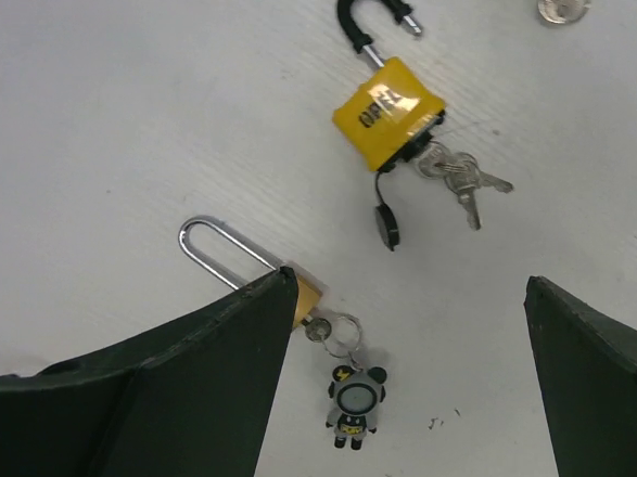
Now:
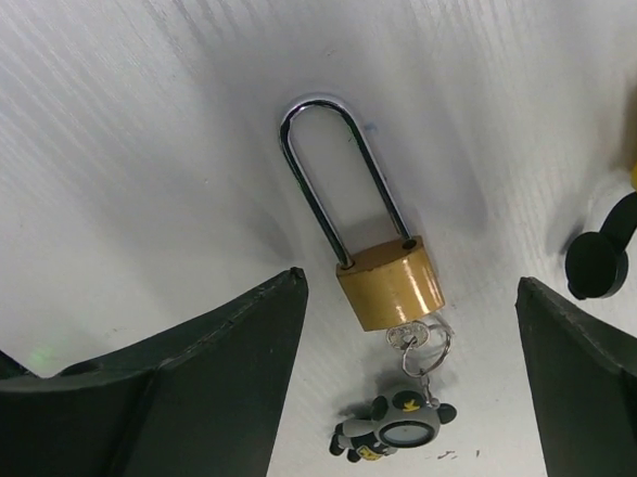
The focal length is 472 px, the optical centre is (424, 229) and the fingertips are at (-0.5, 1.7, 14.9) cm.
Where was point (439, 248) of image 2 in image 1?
[306, 264]
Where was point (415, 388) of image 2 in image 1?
[344, 363]
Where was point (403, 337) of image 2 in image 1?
[316, 332]
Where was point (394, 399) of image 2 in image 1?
[333, 375]
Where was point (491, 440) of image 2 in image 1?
[460, 398]
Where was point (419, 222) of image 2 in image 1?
[282, 256]
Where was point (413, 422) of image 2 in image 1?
[351, 385]
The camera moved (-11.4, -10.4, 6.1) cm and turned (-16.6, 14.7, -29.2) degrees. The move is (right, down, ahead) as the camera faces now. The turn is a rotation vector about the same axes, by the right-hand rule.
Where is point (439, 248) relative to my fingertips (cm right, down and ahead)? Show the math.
Match in image 1: (306, 264)
Lens distortion: small
Corrected for the turn = (306, 264) rotated by (16.6, -14.7, 29.2) degrees = (197, 21)
Parallax in x = 197 - 439 = -242 px
Pixels from centre = 197 - 424 = -227 px
Depth = (focal length * move right - pixels from centre * move ahead) / parallax = (472 * (-11.4) - (-227) * 6.1) / (-242) = (-5380.8 - (-1384.7)) / (-242) = -3996.1 / (-242) = 16.5 cm
Right of the camera = (x - centre x) * depth / focal length = (439 - 424) * 16.5 / 472 = 0.5 cm
Down from the camera = (y - centre y) * depth / focal length = (248 - 229) * 16.5 / 472 = 0.7 cm
From the fingertips = (right, down, depth) - fingertips = (0.5, 0.7, 16.5) - (-0.5, 1.7, 14.9) = (1.0, -1.0, 1.6) cm
Would the fingertips close on that exact spot? no
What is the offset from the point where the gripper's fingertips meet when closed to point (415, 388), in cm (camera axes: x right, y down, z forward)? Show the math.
Match in image 1: (344, 363)
Lens distortion: small
Corrected for the turn = (344, 363) rotated by (16.6, -14.7, 29.2) degrees = (193, 142)
Parallax in y = 142 - 388 = -246 px
Pixels from centre = 142 - 229 = -87 px
Depth = (focal length * move down - pixels from centre * move ahead) / parallax = (472 * (-10.4) - (-87) * 6.1) / (-246) = (-4908.8 - (-530.7)) / (-246) = -4378.1 / (-246) = 17.8 cm
Right of the camera = (x - centre x) * depth / focal length = (415 - 424) * 17.8 / 472 = -0.3 cm
Down from the camera = (y - centre y) * depth / focal length = (388 - 229) * 17.8 / 472 = 6.0 cm
From the fingertips = (right, down, depth) - fingertips = (-0.3, 6.0, 17.8) - (-0.5, 1.7, 14.9) = (0.2, 4.3, 2.9) cm
Would the fingertips close on that exact spot? no
